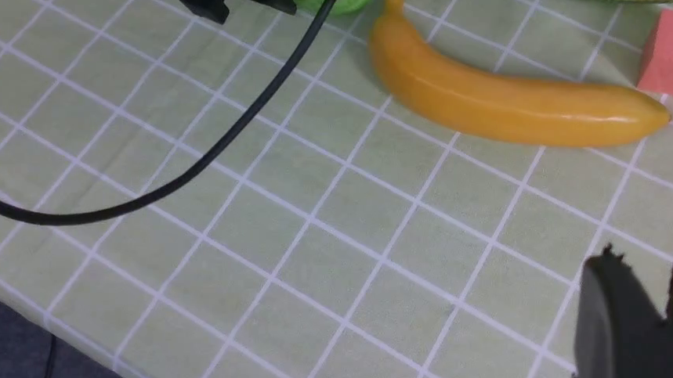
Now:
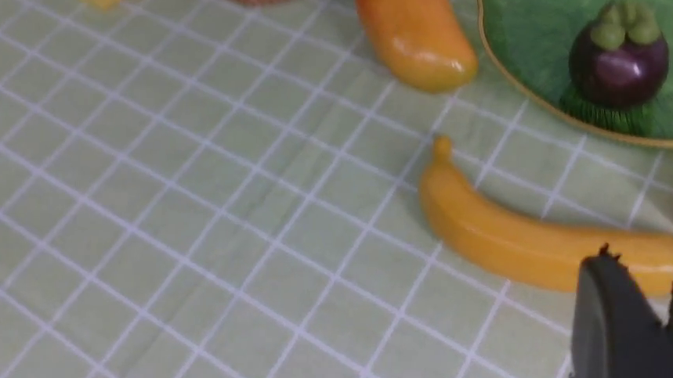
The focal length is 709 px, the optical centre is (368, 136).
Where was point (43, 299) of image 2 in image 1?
out of view
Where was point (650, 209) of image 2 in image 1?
[604, 63]
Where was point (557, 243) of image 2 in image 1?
[509, 94]
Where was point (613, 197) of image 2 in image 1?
[568, 52]
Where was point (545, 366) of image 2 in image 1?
[488, 211]
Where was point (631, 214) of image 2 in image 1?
[584, 68]
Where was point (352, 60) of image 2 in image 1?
out of view
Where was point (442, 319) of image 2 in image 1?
[389, 170]
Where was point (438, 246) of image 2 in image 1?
[387, 99]
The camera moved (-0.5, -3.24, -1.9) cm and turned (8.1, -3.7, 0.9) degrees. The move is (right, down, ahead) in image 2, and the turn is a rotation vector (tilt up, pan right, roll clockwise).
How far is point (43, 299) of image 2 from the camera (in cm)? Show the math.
Match in image 1: out of view, so can't triangulate
Depth ~ 46.6 cm
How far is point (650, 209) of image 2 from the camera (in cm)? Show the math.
Match in image 1: (604, 63)
Lens distortion: small
Without the rotation = (604, 63) rotated by (-8.1, 3.7, -0.9) degrees = (654, 159)
Parallax in y = 159 - 209 = -50 px
Pixels from centre = 159 - 136 = 23 px
Depth = (focal length * move down - pixels from centre * move ahead) / parallax = (709 * (-3.24) - 23 * (-1.9)) / (-50) = (-2297.16 - (-43.7)) / (-50) = -2253.46 / (-50) = 45.1 cm
